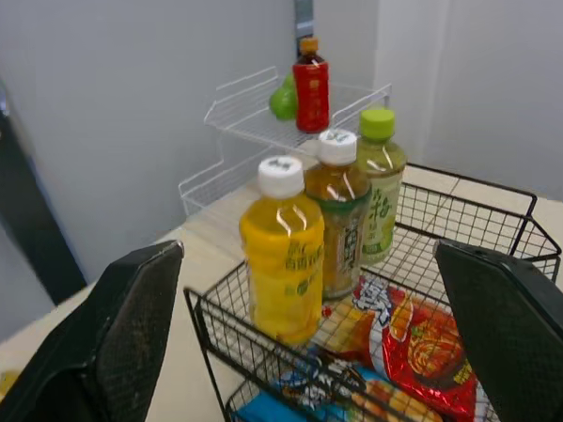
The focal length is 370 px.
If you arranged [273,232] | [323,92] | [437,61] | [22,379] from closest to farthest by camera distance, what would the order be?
[22,379], [273,232], [323,92], [437,61]

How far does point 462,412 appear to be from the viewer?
12.50 inches

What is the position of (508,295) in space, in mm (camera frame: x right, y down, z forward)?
(44, 17, 72)

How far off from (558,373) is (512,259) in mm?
24

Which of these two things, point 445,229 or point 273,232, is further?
point 445,229

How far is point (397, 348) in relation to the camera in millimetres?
365

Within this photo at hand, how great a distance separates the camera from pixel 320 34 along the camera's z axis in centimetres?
102.0

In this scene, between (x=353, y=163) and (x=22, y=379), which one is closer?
(x=22, y=379)

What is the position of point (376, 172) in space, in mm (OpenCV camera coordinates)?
(82, -33, 323)

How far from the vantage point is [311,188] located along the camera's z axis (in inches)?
11.28

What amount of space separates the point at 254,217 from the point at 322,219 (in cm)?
5.0

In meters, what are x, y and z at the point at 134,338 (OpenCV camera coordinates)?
(-0.028, 0.024, 0.069)

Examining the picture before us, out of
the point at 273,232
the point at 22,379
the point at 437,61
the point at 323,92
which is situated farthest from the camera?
the point at 437,61

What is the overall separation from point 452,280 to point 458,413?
0.975 ft

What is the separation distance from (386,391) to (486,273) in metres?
0.304

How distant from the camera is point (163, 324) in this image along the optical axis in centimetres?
8.3

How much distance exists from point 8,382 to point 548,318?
40.2 cm

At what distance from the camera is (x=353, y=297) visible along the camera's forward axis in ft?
1.319

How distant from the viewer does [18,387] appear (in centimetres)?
5.5

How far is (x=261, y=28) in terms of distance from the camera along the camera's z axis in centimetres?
92.9

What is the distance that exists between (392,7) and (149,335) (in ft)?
3.439

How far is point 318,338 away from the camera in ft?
1.286

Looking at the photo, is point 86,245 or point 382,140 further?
point 86,245
